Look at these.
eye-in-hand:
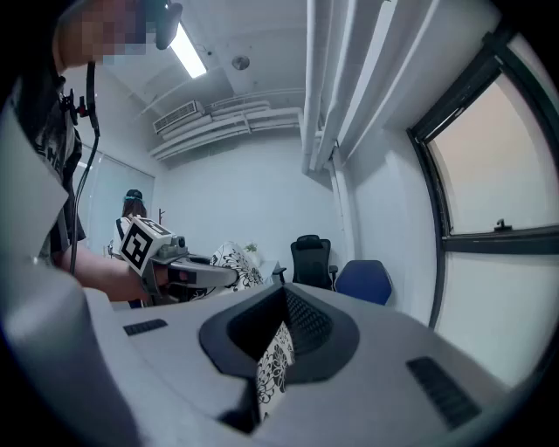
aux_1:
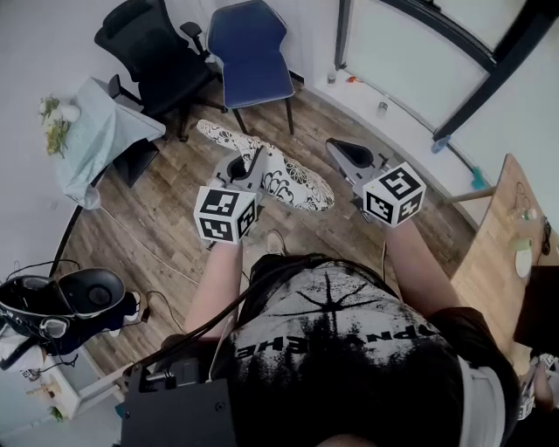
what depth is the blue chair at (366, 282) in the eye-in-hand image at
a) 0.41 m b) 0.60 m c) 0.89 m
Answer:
c)
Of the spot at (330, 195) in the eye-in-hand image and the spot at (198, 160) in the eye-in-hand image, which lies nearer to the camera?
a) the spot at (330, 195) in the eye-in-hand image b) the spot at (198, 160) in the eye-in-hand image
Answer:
a)
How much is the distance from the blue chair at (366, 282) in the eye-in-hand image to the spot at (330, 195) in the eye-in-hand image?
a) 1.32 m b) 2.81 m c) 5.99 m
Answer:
a)
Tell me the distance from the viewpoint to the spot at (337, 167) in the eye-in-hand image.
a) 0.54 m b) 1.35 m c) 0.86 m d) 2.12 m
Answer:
b)
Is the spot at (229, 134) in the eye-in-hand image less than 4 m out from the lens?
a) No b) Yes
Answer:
b)
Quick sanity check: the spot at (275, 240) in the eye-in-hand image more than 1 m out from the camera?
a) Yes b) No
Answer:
a)
